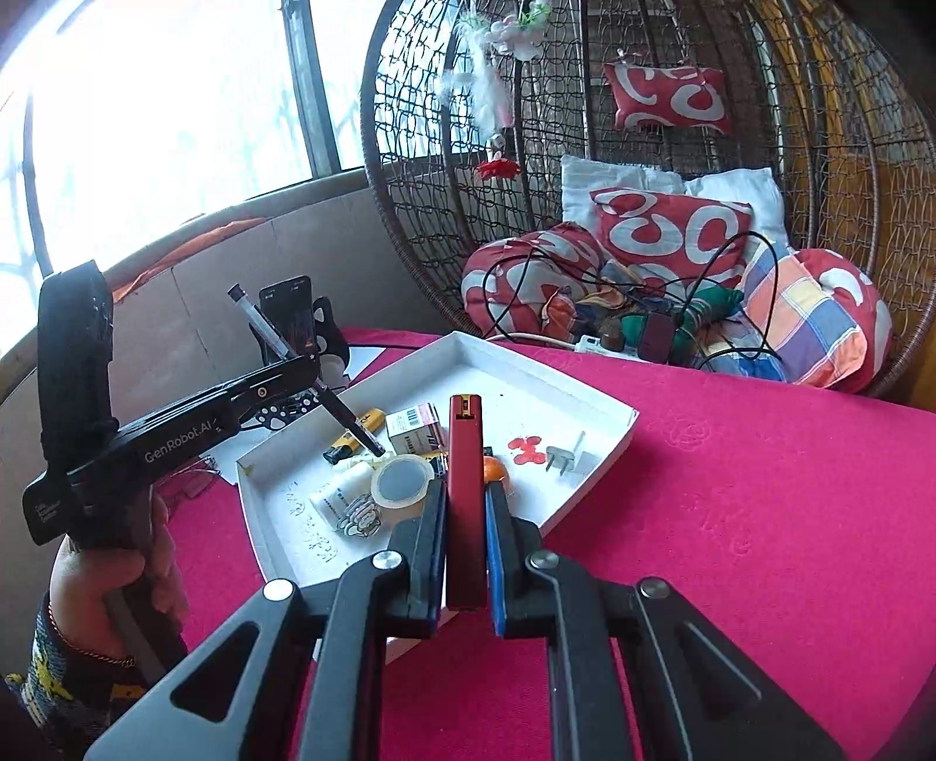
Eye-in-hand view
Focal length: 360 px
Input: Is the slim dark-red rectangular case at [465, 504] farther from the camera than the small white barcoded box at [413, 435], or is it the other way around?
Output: The small white barcoded box.
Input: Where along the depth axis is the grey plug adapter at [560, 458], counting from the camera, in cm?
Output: 28.5 cm.
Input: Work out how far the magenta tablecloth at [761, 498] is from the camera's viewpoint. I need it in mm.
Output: 213 mm.
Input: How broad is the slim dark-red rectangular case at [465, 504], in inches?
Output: 0.4 in.
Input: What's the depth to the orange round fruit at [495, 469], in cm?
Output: 26.9 cm.
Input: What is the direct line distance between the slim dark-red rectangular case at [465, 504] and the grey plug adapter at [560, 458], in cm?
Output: 19.4 cm.
